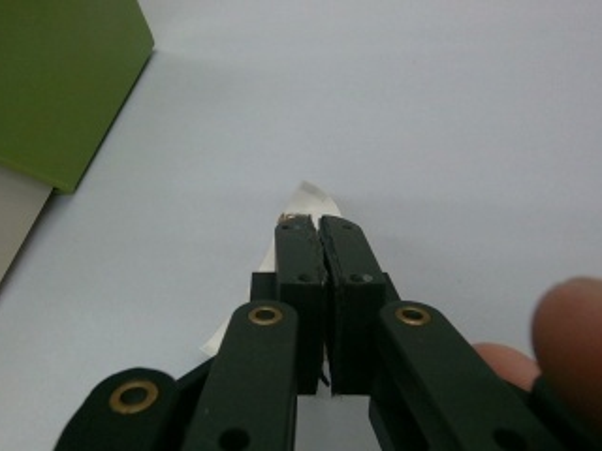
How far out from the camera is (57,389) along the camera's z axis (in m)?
0.12

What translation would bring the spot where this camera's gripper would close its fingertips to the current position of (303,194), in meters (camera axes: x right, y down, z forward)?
(-0.002, -0.018, 0.046)

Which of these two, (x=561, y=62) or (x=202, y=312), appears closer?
(x=202, y=312)

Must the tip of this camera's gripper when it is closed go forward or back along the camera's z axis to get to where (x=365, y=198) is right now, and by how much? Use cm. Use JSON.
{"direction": "forward", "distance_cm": 4.2}

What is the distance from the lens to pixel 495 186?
0.15 metres

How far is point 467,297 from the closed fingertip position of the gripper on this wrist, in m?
0.05

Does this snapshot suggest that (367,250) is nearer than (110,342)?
Yes

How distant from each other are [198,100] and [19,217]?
0.10m

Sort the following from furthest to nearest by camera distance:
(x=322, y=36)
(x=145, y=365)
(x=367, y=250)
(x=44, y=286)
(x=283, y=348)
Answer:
(x=322, y=36) → (x=44, y=286) → (x=145, y=365) → (x=367, y=250) → (x=283, y=348)

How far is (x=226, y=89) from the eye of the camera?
21.0 centimetres

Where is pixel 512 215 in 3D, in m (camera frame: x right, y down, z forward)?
(0.072, -0.004, 0.142)

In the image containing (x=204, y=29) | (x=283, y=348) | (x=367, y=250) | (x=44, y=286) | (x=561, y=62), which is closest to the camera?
(x=283, y=348)

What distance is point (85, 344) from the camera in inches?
5.21

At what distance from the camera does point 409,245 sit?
0.14 metres

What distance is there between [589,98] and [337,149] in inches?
4.10

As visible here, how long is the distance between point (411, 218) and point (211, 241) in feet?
0.24

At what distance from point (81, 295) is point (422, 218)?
12.5cm

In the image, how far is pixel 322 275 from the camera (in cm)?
8.1

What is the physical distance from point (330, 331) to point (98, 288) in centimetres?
10.1

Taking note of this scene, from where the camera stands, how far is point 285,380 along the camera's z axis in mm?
56

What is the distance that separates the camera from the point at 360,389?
0.262ft

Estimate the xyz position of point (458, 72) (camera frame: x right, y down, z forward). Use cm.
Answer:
(7.3, -7.1, 19.3)

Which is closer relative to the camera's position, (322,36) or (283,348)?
(283,348)

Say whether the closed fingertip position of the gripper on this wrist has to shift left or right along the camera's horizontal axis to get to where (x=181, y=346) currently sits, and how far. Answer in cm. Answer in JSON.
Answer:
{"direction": "left", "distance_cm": 4.1}

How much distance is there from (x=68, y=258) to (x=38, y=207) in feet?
0.09

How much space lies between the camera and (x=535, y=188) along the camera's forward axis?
14.8 centimetres

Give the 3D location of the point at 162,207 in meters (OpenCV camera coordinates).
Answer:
(-0.057, -0.007, 0.165)
